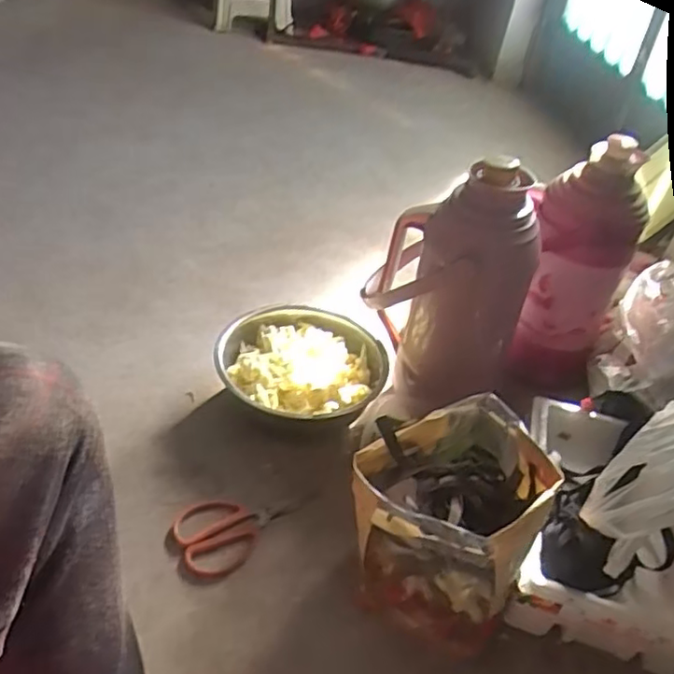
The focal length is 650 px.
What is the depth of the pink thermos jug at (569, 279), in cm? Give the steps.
Edge pixels: (596, 142), (560, 392)
True size ~ 37.7 cm
Size in pixels = sqrt((596 - 560)**2 + (392 - 142)**2) = 253 px
Distance = focal length * true size / size in pixels = 650 * 37.7 / 253 = 96.9 cm
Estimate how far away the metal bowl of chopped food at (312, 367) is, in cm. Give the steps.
Edge pixels: (214, 365), (389, 365)
True size ~ 25.4 cm
Size in pixels = 389 - 214 = 175 px
Distance = focal length * true size / size in pixels = 650 * 25.4 / 175 = 94.3 cm
